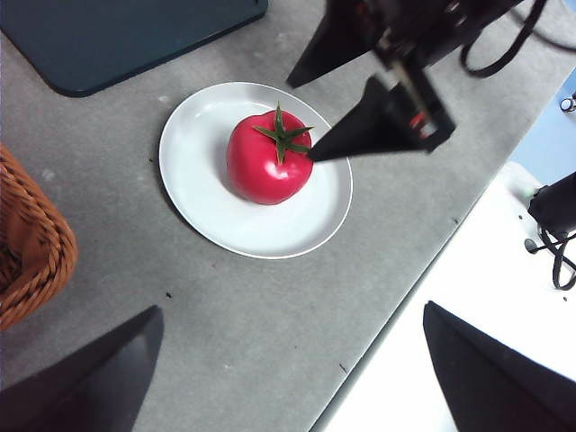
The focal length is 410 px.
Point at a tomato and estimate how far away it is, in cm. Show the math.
Location: (268, 164)
Endpoints: (267, 112), (272, 203)
Apparent size = √((272 - 267)² + (203 - 112)²) = 91 px
Real size ≈ 7.9 cm
Distance from the camera = focal length · real size / apparent size = 410 · 7.9 / 91 = 35.6 cm
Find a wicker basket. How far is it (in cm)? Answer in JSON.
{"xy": [39, 251], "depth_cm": 25.8}
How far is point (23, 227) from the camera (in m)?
0.264
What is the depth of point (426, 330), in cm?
12.0
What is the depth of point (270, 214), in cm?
38.3
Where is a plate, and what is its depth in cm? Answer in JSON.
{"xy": [289, 229], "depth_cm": 38.3}
